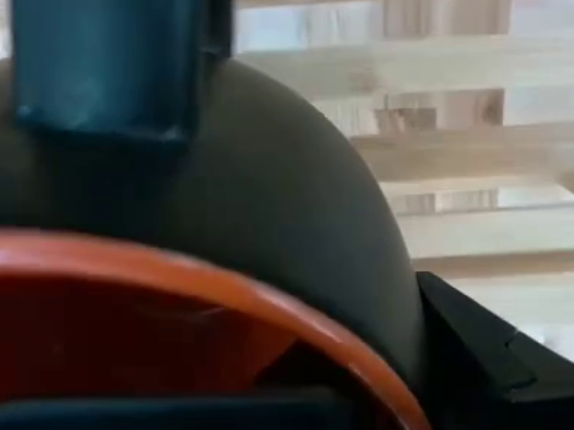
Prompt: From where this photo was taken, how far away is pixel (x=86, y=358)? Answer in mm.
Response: 146 millimetres

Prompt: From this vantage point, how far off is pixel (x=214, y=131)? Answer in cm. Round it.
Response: 7 centimetres

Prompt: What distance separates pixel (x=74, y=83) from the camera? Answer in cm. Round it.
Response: 7 centimetres

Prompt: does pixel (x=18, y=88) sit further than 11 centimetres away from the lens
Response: no

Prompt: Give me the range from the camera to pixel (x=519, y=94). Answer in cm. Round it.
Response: 29 centimetres

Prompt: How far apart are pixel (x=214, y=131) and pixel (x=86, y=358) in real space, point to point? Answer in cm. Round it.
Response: 10 centimetres

